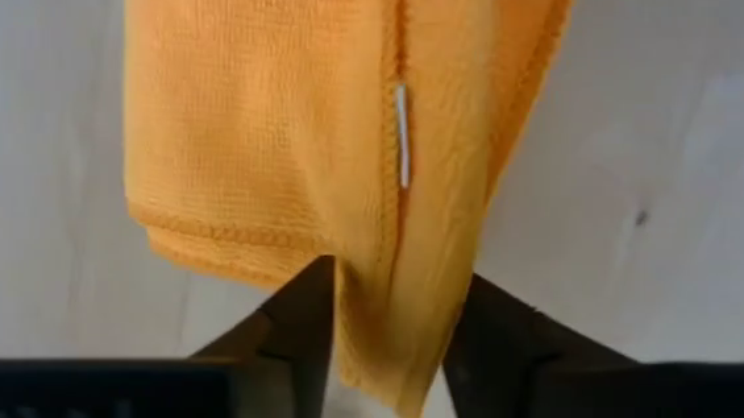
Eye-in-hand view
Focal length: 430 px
Q1. Give me the side offset to the orange towel at [277, 49], measured from the fingertips. A rough figure will do. Answer in a sentence.
A1. The lateral move that lines the hand up with the orange towel at [277, 49] is 3 centimetres to the left.

Q2. Camera-to-orange towel at [277, 49] range? A rough figure will do. Answer in a sentence.
A2. From the lens, the orange towel at [277, 49] is about 11 centimetres away.

